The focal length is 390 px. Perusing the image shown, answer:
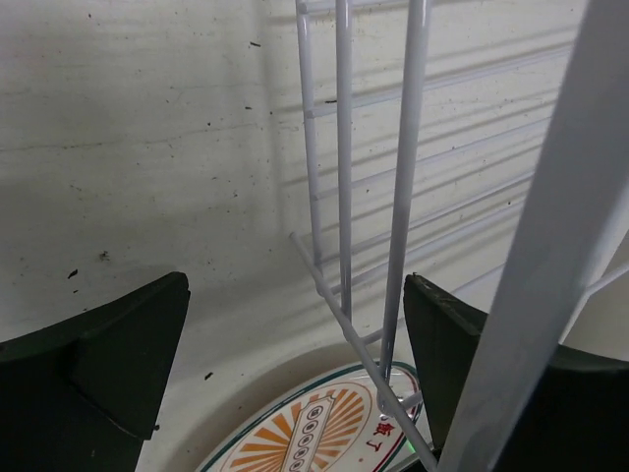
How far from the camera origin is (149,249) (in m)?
0.144

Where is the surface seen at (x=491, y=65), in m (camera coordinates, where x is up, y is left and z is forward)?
(0.086, -0.091, 0.188)

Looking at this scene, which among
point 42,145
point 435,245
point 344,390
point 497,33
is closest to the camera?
point 42,145

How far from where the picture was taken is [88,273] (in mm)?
136

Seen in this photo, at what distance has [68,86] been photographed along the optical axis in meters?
0.107

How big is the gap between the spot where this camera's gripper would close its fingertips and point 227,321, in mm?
50

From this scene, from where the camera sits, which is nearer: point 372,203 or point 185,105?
point 185,105

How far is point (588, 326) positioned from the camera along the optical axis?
0.562 m

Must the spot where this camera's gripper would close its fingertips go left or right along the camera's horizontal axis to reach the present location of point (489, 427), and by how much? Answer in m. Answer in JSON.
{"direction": "right", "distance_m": 0.042}

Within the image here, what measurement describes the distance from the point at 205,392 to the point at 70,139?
5.50 inches

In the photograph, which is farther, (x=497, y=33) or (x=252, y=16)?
(x=497, y=33)

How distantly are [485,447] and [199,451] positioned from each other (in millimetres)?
190

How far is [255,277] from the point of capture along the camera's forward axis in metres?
0.177

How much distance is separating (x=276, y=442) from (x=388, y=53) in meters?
0.238

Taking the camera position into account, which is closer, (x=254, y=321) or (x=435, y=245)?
(x=254, y=321)

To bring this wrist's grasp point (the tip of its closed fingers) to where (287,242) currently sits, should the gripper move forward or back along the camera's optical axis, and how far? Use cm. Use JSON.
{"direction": "forward", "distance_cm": 2.8}

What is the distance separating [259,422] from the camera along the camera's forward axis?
22.6 cm

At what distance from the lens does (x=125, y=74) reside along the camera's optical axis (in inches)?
4.42

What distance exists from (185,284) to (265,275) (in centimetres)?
4.2

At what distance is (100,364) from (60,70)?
7.9 centimetres

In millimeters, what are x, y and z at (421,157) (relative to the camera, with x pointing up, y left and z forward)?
(42, -58, 195)

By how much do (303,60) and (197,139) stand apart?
47 mm

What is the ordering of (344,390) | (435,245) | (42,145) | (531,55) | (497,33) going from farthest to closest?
(344,390) → (435,245) → (531,55) → (497,33) → (42,145)

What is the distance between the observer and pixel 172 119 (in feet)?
0.410

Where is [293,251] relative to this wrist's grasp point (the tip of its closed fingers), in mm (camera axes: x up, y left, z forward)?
(11, 1, 32)

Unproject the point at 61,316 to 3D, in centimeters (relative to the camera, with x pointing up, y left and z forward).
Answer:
(-2.8, 8.9, 13.9)

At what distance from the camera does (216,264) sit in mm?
163
